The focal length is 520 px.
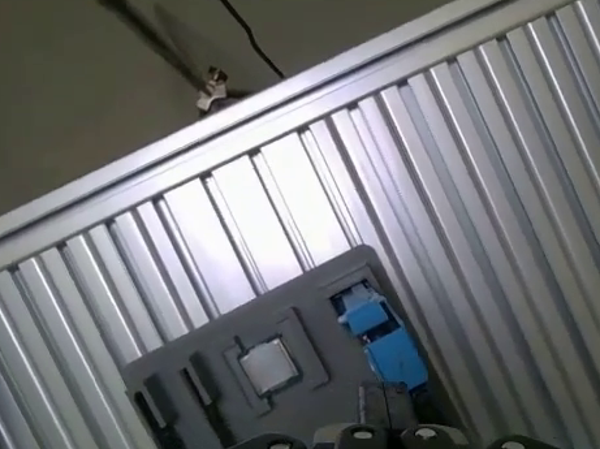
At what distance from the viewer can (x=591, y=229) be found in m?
0.36

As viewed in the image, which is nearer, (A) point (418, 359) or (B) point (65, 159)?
(A) point (418, 359)

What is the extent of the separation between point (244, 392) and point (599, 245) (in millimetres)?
283

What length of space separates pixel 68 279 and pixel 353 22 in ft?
2.80

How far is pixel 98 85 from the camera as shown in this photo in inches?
44.82

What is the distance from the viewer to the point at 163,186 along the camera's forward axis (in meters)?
0.39

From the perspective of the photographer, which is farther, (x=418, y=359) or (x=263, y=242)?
(x=263, y=242)

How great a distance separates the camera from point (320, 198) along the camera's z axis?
1.244 feet

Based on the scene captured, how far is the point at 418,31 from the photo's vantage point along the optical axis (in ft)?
1.23

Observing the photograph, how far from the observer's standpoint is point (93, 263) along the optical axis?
1.283ft

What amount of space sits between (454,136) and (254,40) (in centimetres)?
78.7

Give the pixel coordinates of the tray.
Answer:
(319,289)

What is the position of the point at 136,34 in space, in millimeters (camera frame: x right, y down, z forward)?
(-342, -398, 1139)

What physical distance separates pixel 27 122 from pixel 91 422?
0.94 meters

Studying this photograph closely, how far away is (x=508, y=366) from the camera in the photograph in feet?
1.20

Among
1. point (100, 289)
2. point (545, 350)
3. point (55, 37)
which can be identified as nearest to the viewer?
point (545, 350)

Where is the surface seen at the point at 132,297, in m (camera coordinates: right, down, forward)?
(-0.123, 0.054, 0.388)

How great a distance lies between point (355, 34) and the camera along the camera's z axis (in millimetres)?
1064
